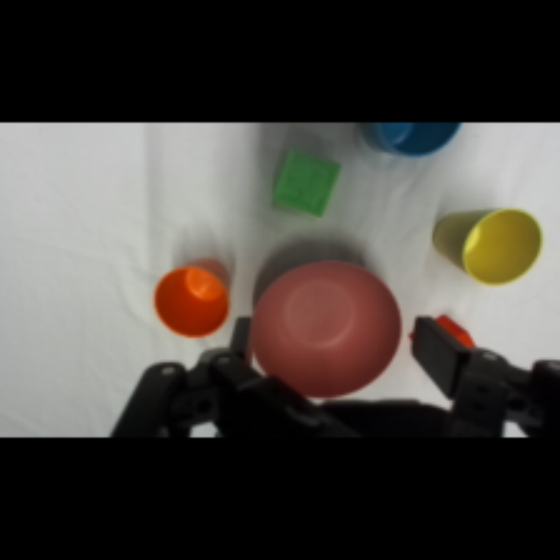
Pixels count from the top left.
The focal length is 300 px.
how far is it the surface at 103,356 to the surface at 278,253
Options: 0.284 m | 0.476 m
0.284 m

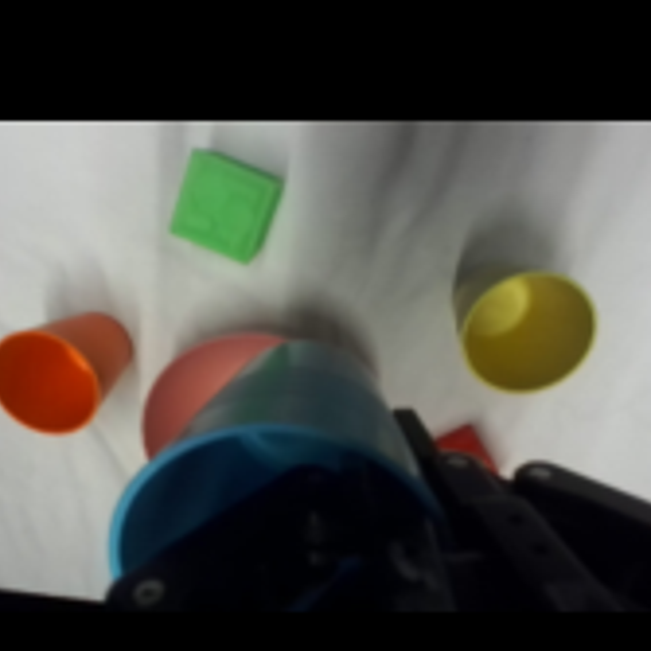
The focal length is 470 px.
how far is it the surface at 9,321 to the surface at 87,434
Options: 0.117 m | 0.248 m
0.117 m

